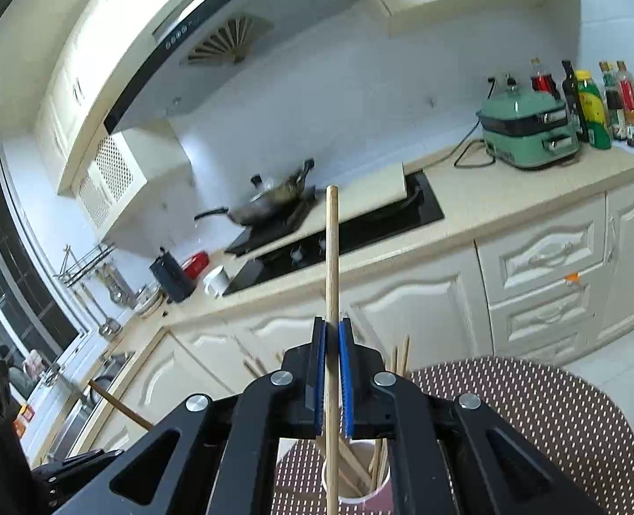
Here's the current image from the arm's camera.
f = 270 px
> The pale chopstick seen at (331, 280) and pixel (449, 80): distance in centimeters? Round it.
105 cm
> Pixel (354, 304) or the pale chopstick seen at (331, 280): which one is nearer the camera?
the pale chopstick seen at (331, 280)
> hey which is further back, pixel (519, 429) or pixel (533, 353)
pixel (533, 353)
> Note to self: check how much farther pixel (449, 80) is from the camera than pixel (380, 283). Give it in centimeters. Round it.
13 cm
> Pixel (333, 156) vs pixel (530, 364): how much deeper into the scene is the first in centimeters? Round it.
77 cm
> Based on this photo, what's the distance between pixel (519, 429) and pixel (533, 353) in centimeters? Round it.
64 cm
